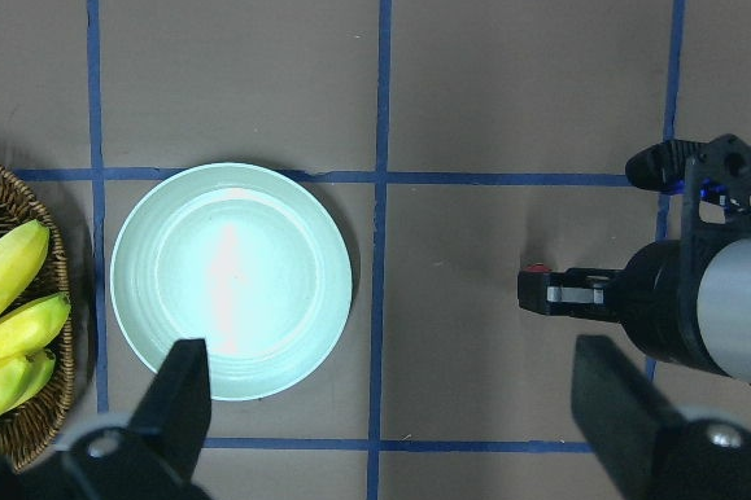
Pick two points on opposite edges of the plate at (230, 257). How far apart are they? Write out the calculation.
True size ≈ 19.9 cm
Opposite edges: (122, 229), (343, 330)
Size in the image = √((343 − 122)² + (330 − 229)²) = 243 px
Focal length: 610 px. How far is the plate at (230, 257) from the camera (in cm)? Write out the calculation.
Depth = focal length × true size / size in the image = 610 × 19.9 / 243 = 50.0 cm
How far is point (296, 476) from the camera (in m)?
0.540
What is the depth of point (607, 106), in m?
0.504
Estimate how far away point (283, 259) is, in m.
0.513
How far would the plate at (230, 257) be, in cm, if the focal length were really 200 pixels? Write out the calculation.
Depth = focal length × true size / size in the image = 200 × 19.9 / 243 = 16.4 cm
